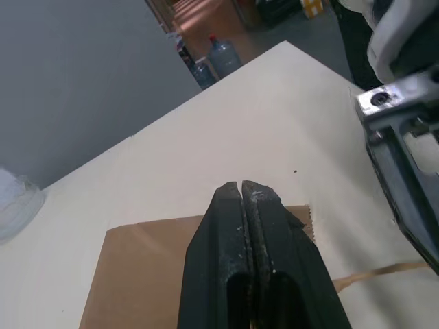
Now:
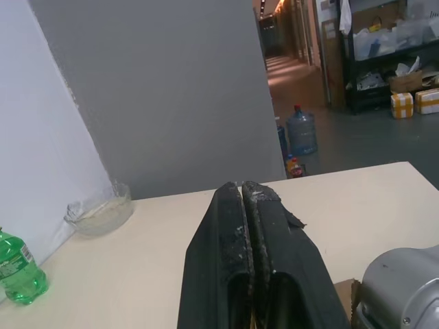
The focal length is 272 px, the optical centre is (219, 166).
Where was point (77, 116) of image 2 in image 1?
out of view
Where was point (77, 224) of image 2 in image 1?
out of view
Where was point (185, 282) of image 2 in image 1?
on the gripper
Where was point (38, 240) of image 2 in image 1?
out of view
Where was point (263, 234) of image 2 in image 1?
on the gripper
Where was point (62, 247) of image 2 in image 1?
out of view
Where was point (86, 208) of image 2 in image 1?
out of view
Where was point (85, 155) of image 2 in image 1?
out of view
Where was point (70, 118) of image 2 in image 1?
out of view
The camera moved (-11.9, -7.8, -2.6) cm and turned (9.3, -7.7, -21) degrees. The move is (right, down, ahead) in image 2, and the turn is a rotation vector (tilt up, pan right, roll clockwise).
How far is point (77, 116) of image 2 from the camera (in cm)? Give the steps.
Same point in image 1: out of view, so can't triangulate
Estimated depth: about 76.4 cm
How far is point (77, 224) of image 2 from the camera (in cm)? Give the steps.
Same point in image 1: out of view, so can't triangulate
Estimated depth: about 61.2 cm
